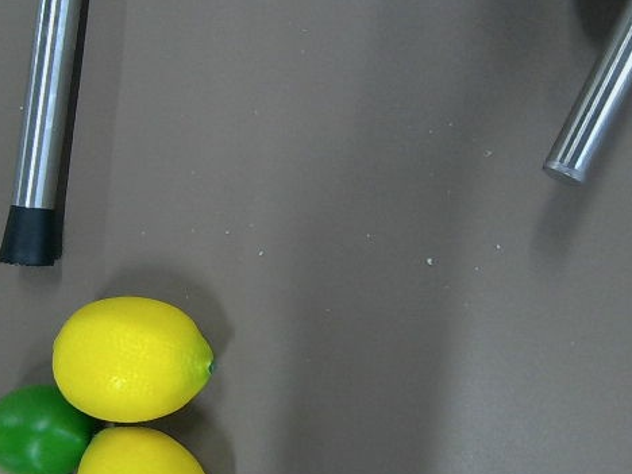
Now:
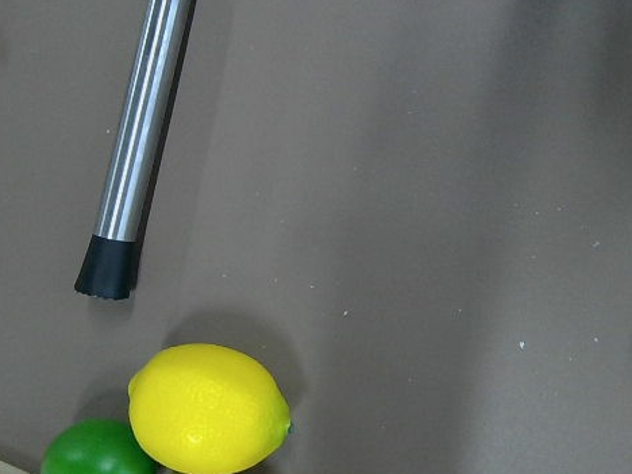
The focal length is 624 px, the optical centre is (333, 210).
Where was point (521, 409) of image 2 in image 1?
[436, 324]
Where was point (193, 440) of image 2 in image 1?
[116, 388]
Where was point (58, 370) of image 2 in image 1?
out of view
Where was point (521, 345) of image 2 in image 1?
[430, 261]
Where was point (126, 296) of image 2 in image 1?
[50, 263]
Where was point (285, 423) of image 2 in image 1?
[205, 361]
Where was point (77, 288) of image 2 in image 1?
[0, 258]
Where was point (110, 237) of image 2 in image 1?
[27, 205]
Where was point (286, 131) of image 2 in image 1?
[189, 84]
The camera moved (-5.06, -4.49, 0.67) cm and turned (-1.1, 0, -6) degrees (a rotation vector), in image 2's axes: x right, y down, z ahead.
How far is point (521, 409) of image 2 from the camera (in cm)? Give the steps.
Match in image 1: (436, 324)
Lens distortion: small
Corrected for the turn = (436, 324) rotated by (1.1, 0, 6) degrees = (424, 322)
Shift in x = 424 − 521 = -97 px
Pixels from centre = 424 − 333 = 91 px
Depth = (focal length × move right − pixels from centre × move ahead) ÷ shift = (624 × (-5.06) − 91 × 0.67) ÷ (-97) = (-3157.44 − 60.97) ÷ (-97) = -3218.41 ÷ (-97) = 33.2 cm
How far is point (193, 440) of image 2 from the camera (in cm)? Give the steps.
Match in image 1: (116, 388)
Lens distortion: small
Corrected for the turn = (116, 388) rotated by (1.1, 0, 6) degrees = (100, 352)
Shift in x = 100 − 193 = -93 px
Pixels from centre = 100 − 333 = -233 px
Depth = (focal length × move right − pixels from centre × move ahead) ÷ shift = (624 × (-5.06) − (-233) × 0.67) ÷ (-93) = (-3157.44 − (-156.11)) ÷ (-93) = -3001.33 ÷ (-93) = 32.3 cm
